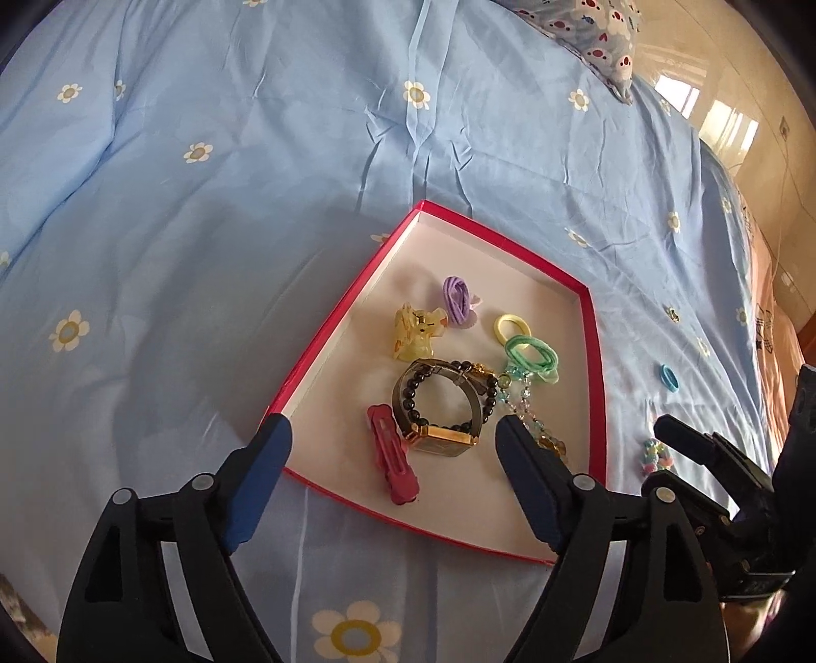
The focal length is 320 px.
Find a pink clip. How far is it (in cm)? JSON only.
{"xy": [403, 484], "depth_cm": 15.1}
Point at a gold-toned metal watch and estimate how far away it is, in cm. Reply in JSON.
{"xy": [474, 381], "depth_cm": 20.2}
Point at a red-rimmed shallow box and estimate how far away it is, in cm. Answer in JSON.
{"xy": [347, 371], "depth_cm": 19.6}
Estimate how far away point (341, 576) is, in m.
0.126
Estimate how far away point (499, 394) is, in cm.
21.5
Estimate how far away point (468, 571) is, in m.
0.137
